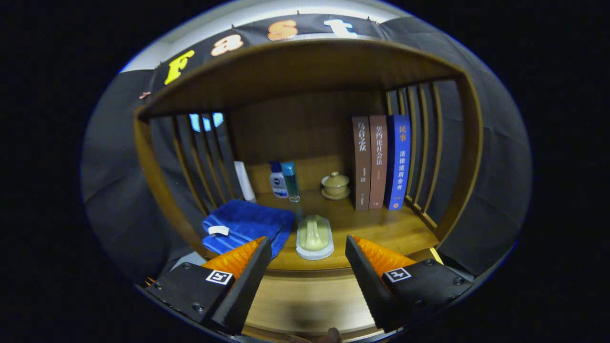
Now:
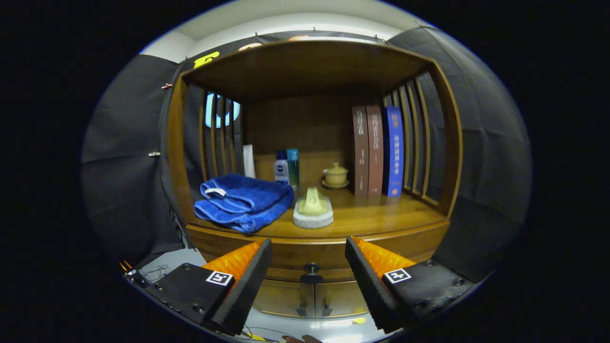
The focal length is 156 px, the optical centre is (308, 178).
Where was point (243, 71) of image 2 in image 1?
[208, 91]
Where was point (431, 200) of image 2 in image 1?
[431, 220]
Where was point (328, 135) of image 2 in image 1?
[325, 139]
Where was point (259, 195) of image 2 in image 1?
[261, 230]
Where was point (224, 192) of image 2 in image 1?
[227, 230]
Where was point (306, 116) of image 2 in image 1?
[297, 118]
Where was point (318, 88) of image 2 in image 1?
[309, 88]
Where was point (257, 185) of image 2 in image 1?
[257, 216]
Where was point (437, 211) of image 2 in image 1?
[434, 235]
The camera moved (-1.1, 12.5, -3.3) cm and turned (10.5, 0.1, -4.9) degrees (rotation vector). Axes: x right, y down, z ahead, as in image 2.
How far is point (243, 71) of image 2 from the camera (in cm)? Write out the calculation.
In image 1: (208, 91)
Lens distortion: too large to triangulate
Depth by eye ≈ 23.9 cm
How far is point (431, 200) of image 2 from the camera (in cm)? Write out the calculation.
In image 1: (431, 220)
Lens distortion: too large to triangulate
Depth by eye ≈ 26.9 cm
